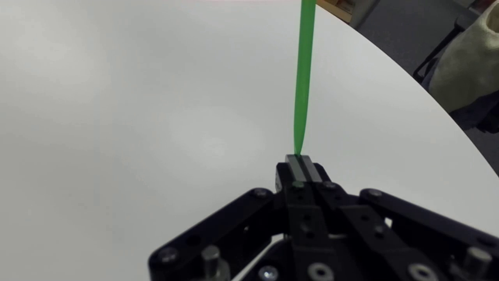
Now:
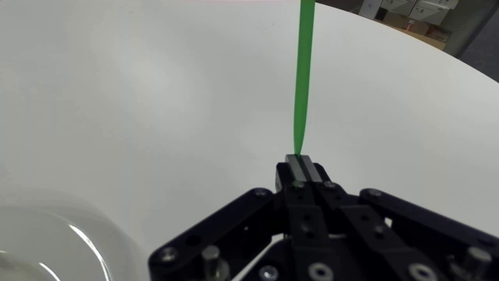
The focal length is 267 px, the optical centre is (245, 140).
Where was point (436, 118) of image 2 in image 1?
[373, 114]
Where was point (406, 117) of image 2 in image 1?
[351, 115]
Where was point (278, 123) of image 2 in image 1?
[243, 133]
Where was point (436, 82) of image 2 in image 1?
[367, 75]
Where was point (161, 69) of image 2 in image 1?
[88, 64]
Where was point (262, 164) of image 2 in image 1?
[237, 188]
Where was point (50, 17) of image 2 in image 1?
out of view
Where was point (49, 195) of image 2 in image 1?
out of view
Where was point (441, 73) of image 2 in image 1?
[369, 64]
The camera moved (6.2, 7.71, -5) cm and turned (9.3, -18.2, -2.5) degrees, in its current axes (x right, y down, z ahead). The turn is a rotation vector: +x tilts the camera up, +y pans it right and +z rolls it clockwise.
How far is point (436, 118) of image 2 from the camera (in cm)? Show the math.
Match in image 1: (373, 114)
Lens distortion: small
Without the rotation = (373, 114) rotated by (-9.3, 18.2, 2.5) degrees = (501, 166)
Shift in x = 501 - 436 = 65 px
Pixels from centre = 501 - 245 = 256 px
Depth = (focal length * move right - pixels from centre * move ahead) / shift = (267 * 6.2 - 256 * (-5)) / 65 = (1655.4 - (-1280)) / 65 = 2935.4 / 65 = 45.2 cm
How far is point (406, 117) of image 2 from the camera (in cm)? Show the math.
Match in image 1: (351, 115)
Lens distortion: small
Without the rotation = (351, 115) rotated by (-9.3, 18.2, 2.5) degrees = (468, 166)
Shift in x = 468 - 406 = 62 px
Pixels from centre = 468 - 245 = 223 px
Depth = (focal length * move right - pixels from centre * move ahead) / shift = (267 * 6.2 - 223 * (-5)) / 62 = (1655.4 - (-1115)) / 62 = 2770.4 / 62 = 44.7 cm
